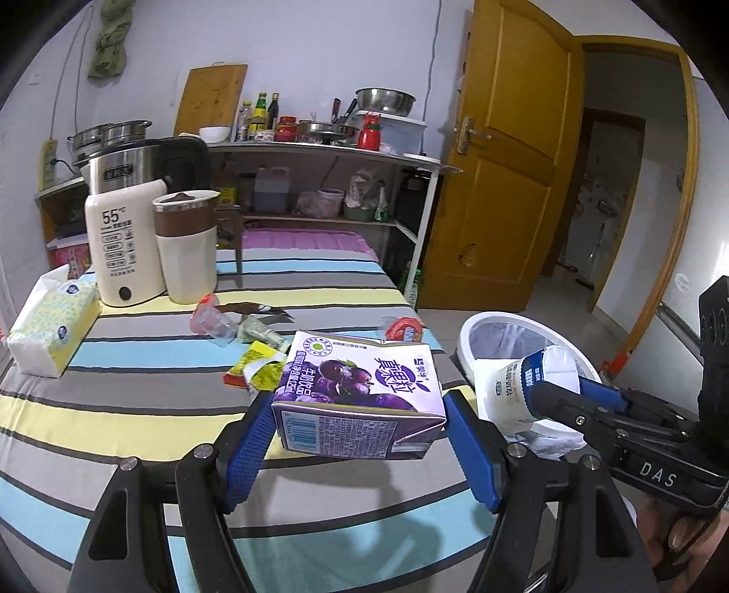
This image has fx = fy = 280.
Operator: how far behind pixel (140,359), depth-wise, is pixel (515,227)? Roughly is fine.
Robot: About 1.04 m
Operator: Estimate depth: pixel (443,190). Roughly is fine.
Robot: About 1.10 m
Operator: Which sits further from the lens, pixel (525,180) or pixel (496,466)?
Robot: Pixel (525,180)
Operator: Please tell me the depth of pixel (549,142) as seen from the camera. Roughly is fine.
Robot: About 0.99 m
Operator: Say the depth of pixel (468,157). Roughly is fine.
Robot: About 1.02 m
